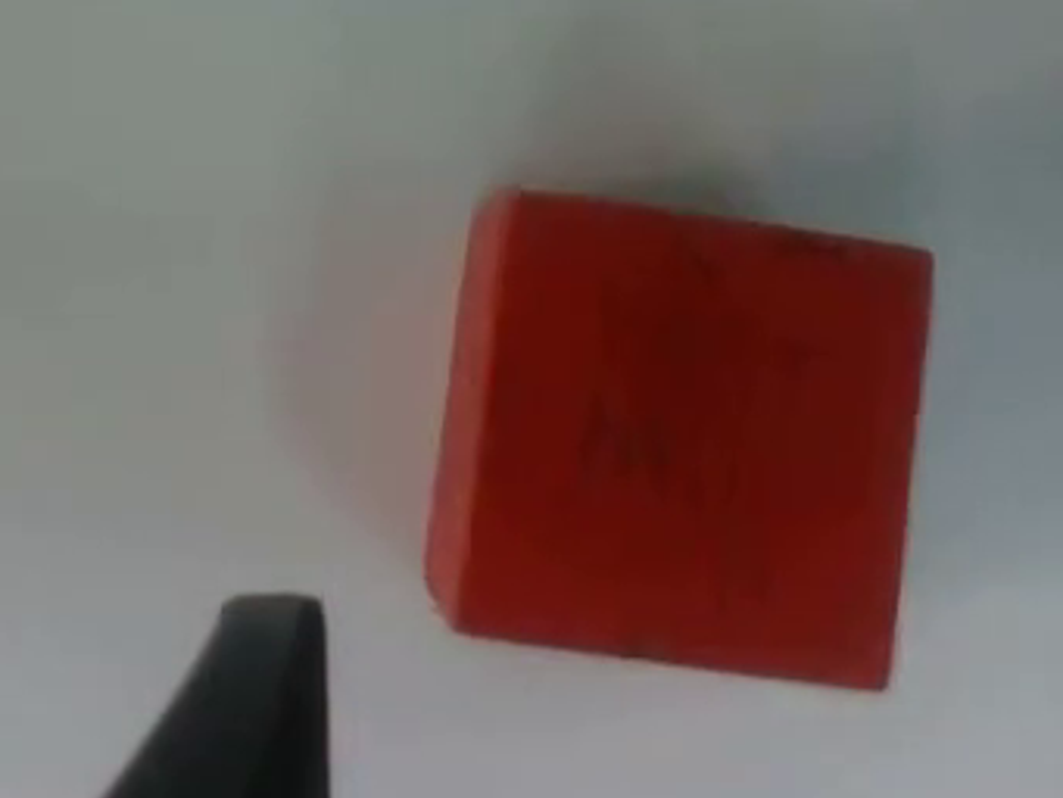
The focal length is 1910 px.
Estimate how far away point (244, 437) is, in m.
0.255
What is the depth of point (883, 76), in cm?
26.3
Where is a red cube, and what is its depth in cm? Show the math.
Pixel: (684, 434)
Edge pixels: (650, 659), (711, 217)
Span in pixels = √((711 − 650)² + (659 − 217)²) = 446 px
Actual span ≈ 4.9 cm
Distance from the camera = focal length × actual span ÷ span in pixels = 1910 × 4.9 ÷ 446 = 21.0 cm
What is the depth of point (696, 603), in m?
0.208
